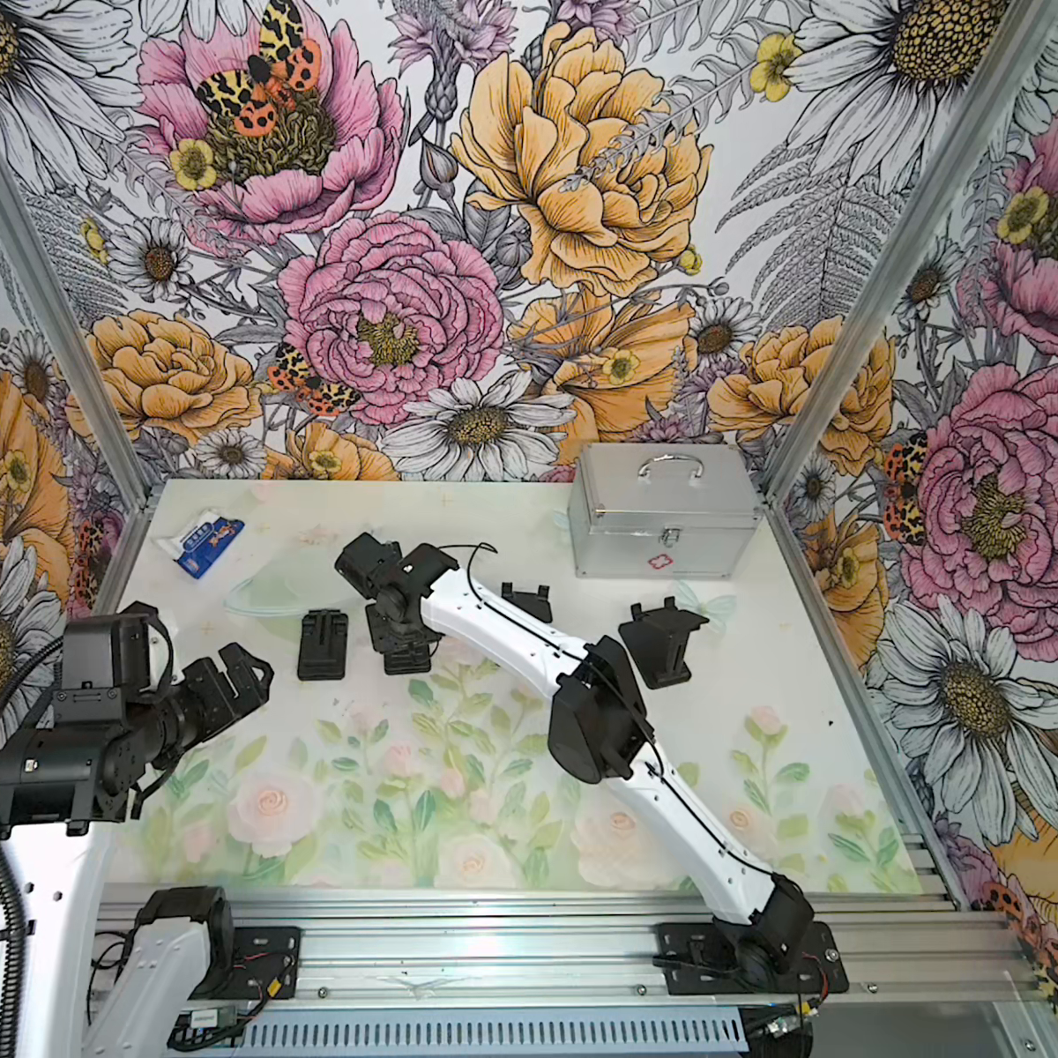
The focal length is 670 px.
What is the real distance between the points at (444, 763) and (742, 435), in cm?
79.2
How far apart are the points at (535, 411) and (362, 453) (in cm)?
32.0
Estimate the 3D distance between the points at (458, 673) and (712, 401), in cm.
63.2
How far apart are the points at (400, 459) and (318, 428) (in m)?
0.161
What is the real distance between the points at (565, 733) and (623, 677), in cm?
8.0
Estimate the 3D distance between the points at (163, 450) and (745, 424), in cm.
104.0
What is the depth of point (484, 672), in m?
1.005
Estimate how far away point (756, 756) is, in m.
0.921
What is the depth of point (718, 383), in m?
1.107
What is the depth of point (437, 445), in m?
1.210
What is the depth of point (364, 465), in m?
1.249
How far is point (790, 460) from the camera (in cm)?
121.8
